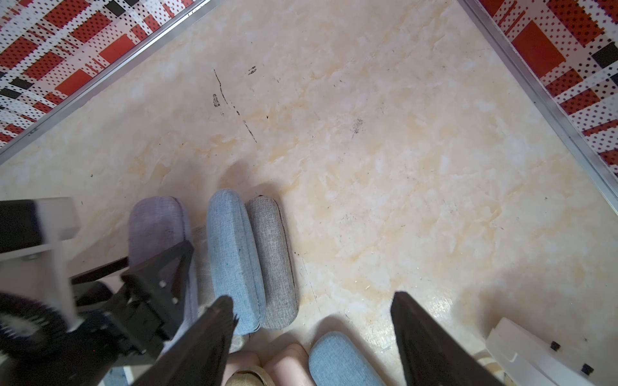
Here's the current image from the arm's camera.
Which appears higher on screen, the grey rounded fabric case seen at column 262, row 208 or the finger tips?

In the frame, the grey rounded fabric case seen at column 262, row 208 appears higher than the finger tips.

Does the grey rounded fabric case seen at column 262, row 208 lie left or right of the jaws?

Left for the grey rounded fabric case seen at column 262, row 208.

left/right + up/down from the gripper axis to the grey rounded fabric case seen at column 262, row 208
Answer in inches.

The sideways and vertical offset from the gripper's axis to the grey rounded fabric case seen at column 262, row 208 is 2.6 inches to the left and 2.5 inches down.

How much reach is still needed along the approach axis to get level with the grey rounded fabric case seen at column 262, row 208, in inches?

Roughly 7.4 inches.

